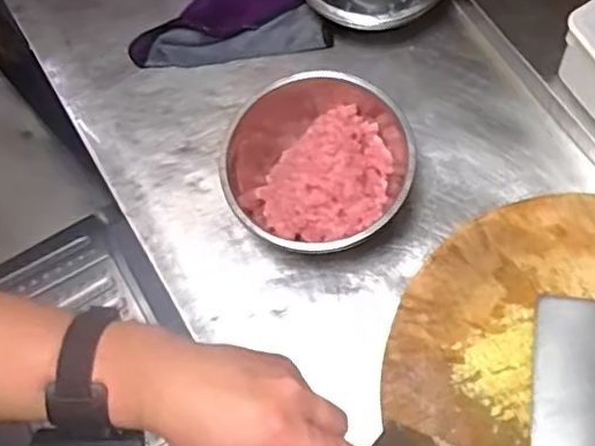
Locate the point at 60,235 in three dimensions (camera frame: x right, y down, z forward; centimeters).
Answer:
(-48.3, 2.5, 144.4)

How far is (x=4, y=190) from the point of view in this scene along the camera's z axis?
118.8cm

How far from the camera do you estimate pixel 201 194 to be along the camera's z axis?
763mm

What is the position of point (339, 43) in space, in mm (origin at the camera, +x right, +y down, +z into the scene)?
(49, -210, 794)

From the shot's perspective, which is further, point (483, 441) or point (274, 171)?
point (274, 171)

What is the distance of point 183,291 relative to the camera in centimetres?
73.6

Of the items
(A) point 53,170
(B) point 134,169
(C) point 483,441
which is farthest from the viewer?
(A) point 53,170

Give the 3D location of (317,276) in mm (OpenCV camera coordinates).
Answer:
(21, 57, 715)

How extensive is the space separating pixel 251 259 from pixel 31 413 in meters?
0.338

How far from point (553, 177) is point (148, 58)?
18.97 inches

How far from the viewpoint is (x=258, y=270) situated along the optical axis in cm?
72.8

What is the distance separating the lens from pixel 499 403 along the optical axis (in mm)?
558

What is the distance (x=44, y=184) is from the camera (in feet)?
4.037

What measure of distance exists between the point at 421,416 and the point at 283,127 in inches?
14.31

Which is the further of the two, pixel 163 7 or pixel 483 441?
pixel 163 7

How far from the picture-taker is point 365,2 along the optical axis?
0.821 meters

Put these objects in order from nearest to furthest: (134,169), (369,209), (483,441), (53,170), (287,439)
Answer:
(287,439), (483,441), (369,209), (134,169), (53,170)

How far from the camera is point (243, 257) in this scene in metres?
0.735

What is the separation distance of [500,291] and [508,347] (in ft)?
0.167

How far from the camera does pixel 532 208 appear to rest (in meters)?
0.608

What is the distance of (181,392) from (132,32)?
53.5 centimetres

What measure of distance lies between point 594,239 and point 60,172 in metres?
0.949

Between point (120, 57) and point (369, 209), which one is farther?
point (120, 57)
